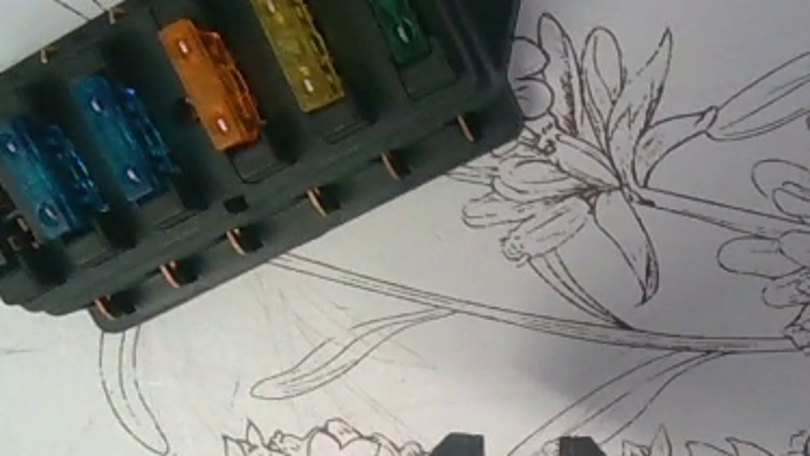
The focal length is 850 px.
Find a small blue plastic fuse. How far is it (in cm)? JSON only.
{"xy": [124, 130], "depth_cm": 13.0}
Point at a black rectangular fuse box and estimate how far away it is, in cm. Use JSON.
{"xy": [305, 72], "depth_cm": 12.5}
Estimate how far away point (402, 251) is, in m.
0.17
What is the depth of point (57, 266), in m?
0.14
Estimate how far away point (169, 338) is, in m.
0.18
